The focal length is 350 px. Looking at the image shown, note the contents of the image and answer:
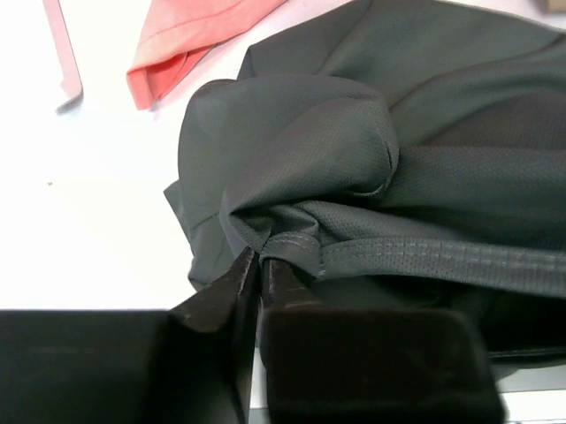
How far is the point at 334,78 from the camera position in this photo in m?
0.173

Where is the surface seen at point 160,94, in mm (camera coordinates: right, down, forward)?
(-92, -96, 273)

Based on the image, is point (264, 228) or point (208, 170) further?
point (208, 170)

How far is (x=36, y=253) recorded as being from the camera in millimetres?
311

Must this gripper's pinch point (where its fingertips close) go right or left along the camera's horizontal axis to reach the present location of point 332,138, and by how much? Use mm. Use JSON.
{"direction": "right", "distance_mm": 26}

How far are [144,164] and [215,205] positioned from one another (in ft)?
0.327

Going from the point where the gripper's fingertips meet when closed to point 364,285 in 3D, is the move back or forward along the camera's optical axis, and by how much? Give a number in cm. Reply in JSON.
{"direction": "forward", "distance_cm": 3.4}

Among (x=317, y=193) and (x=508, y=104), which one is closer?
(x=317, y=193)

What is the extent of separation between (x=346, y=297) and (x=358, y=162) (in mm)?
81

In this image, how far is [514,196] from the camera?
0.122 meters

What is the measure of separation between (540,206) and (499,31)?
0.439ft

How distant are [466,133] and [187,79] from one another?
8.07 inches

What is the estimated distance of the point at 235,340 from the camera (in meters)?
0.077

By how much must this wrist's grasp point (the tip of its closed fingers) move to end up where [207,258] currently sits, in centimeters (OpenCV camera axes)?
(-3.8, 1.0, 7.0)

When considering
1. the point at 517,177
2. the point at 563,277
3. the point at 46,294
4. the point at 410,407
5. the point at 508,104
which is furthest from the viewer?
the point at 46,294

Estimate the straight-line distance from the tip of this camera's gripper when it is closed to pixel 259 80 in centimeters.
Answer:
10.8

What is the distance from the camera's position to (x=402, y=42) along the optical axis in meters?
0.210

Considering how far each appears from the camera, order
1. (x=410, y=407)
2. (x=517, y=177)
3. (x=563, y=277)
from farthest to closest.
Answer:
1. (x=517, y=177)
2. (x=563, y=277)
3. (x=410, y=407)

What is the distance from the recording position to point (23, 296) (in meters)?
0.314

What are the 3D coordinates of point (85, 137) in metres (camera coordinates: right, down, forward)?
(-0.165, -0.067, 0.298)

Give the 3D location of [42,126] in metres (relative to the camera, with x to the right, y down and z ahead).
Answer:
(-0.210, -0.080, 0.310)

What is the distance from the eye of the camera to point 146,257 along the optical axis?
0.923ft

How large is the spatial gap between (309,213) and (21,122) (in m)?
0.320

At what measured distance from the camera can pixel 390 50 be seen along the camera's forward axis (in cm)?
21.1

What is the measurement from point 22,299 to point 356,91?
1.111ft

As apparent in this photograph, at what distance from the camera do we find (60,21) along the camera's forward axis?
0.299m
